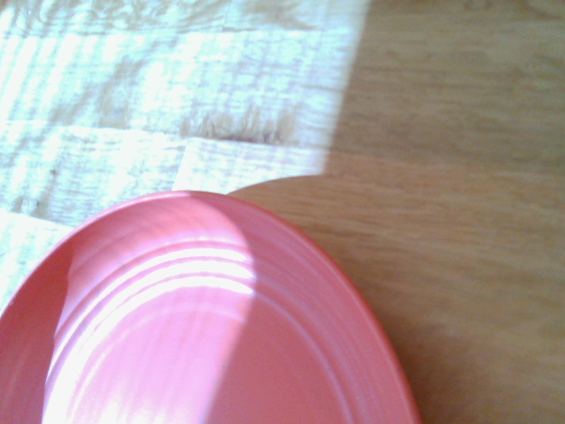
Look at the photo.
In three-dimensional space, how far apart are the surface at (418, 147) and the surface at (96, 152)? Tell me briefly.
distance from the surface at (418, 147) to the surface at (96, 152) is roughly 155 mm
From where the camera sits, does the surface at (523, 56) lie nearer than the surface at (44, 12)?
yes
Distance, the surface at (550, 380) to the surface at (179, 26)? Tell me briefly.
distance from the surface at (550, 380) to the surface at (179, 26) is roughly 208 mm
